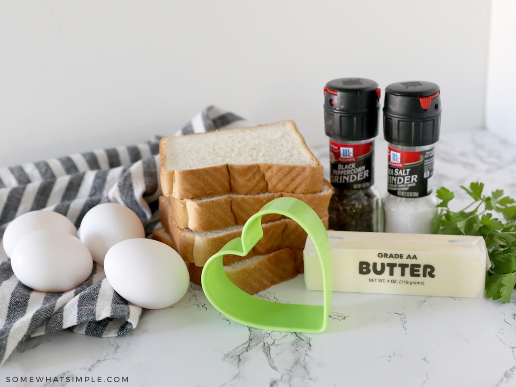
**Question:** How far apart, point to point, are the bread slice at pixel (x=219, y=238) and the spice grinder lid at pixel (x=412, y=113)?
**Answer:** Approx. 15.5 cm.

**Question:** Let me know whether the green heart-shaped cookie cutter is farther from the camera than 100 cm. Yes or no?
**Answer:** No.

**Question:** how far is it the green heart-shaped cookie cutter at pixel (x=263, y=307) to the egg at pixel (x=147, y=272)
**Answer:** Approx. 8.2 cm.

**Question:** Length of the straight line joining the stick of butter at pixel (x=402, y=264) and pixel (x=388, y=326)?
**Answer:** Approx. 4.6 cm.

